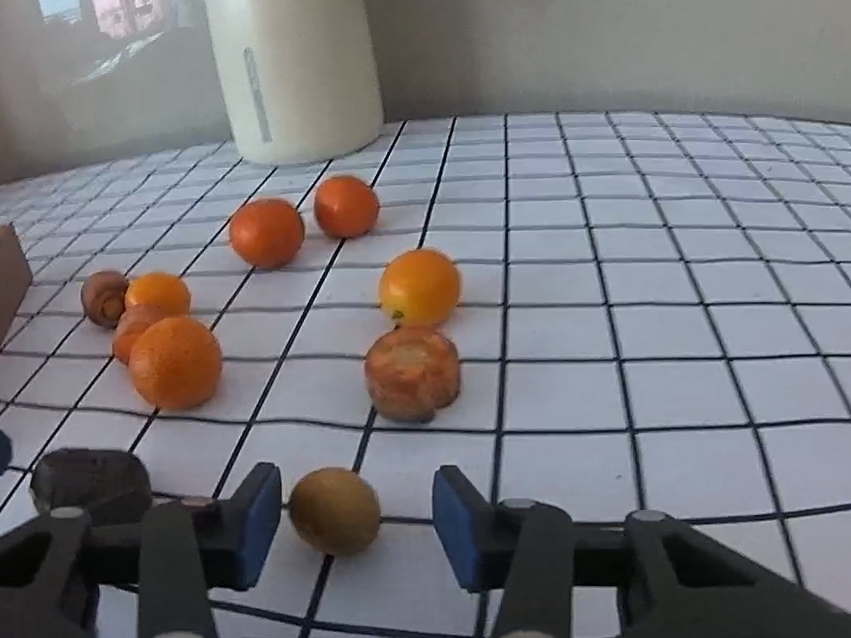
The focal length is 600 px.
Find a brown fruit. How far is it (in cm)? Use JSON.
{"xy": [335, 510], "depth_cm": 15.9}
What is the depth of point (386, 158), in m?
0.456
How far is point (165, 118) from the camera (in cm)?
61.9
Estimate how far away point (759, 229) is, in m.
0.282
